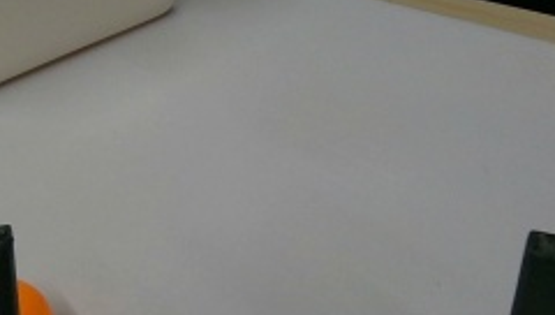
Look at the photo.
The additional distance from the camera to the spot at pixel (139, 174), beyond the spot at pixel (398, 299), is 7.4 centimetres.
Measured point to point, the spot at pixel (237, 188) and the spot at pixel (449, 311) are 11.9 centimetres apart.
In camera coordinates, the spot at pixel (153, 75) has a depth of 37.4 centimetres.
